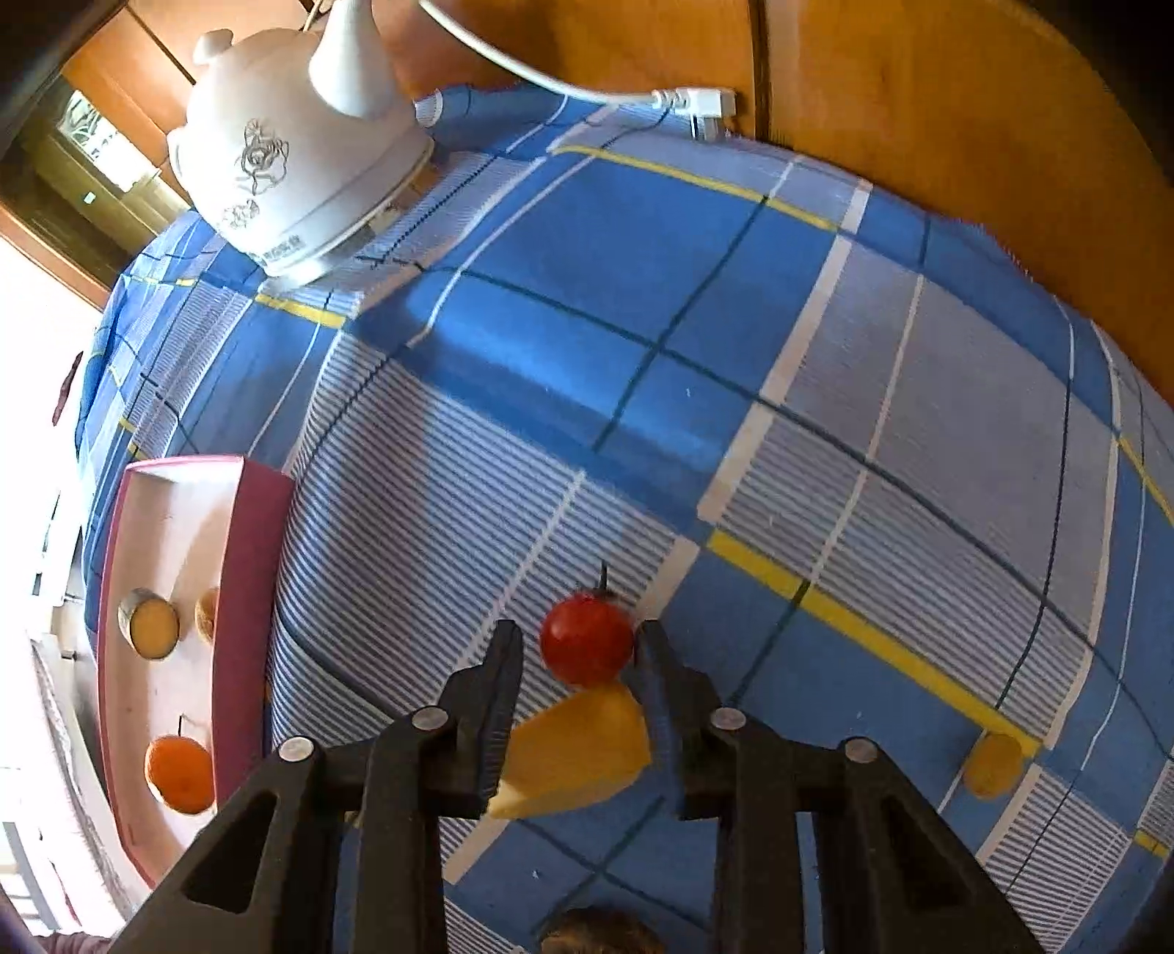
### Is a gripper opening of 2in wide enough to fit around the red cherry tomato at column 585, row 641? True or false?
true

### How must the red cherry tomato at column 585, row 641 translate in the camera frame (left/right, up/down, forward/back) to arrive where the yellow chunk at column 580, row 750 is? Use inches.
left: 0.0in, down: 1.0in, back: 0.5in

